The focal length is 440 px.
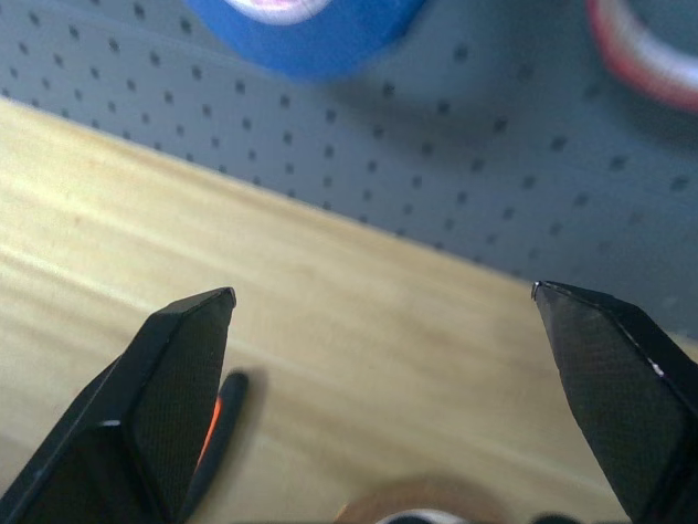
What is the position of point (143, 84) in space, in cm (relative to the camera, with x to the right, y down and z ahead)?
(-11.5, -9.9, 23.9)

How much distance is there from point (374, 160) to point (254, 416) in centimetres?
14.6

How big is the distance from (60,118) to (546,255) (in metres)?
0.330

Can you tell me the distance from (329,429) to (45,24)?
260 millimetres

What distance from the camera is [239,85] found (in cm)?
21.7

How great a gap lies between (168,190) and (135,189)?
21 mm

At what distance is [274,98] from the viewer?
218mm

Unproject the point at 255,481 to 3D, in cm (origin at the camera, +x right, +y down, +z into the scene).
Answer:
(-4.4, 10.4, 20.5)

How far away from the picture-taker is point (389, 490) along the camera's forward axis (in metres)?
0.210

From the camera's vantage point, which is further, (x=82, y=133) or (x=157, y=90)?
(x=82, y=133)

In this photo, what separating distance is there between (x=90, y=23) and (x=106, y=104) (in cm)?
5.8

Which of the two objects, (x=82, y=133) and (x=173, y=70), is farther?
(x=82, y=133)

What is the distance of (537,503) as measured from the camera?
211 mm

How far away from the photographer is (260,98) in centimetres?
22.0

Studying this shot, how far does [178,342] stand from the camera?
7.4cm

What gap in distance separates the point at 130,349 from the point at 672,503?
0.088 m

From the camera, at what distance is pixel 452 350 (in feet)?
0.805

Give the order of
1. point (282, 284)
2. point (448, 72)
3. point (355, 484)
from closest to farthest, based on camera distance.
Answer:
point (448, 72) < point (355, 484) < point (282, 284)

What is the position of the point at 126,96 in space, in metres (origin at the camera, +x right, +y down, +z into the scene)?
(-0.131, -0.097, 0.253)

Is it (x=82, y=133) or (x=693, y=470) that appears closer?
(x=693, y=470)

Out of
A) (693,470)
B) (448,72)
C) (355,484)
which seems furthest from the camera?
(355,484)

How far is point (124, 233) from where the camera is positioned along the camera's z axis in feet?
0.857

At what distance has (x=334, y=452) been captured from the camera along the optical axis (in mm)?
215
